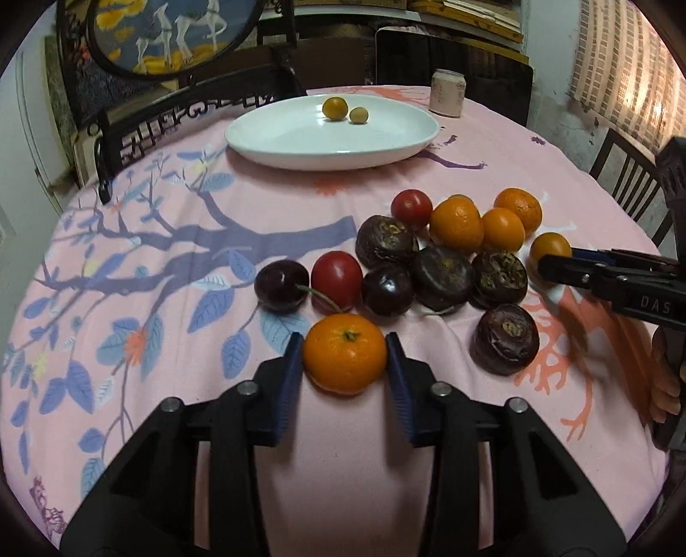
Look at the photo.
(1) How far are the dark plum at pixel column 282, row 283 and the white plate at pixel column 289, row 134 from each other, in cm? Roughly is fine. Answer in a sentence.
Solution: From the dark plum at pixel column 282, row 283 to the white plate at pixel column 289, row 134 it is 26cm.
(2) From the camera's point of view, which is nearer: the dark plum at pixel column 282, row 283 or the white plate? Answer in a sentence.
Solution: Measured from the camera, the closer of the dark plum at pixel column 282, row 283 and the white plate is the dark plum.
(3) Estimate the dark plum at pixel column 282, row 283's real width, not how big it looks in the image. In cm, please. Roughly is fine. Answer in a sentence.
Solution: The breadth of the dark plum at pixel column 282, row 283 is about 3cm.
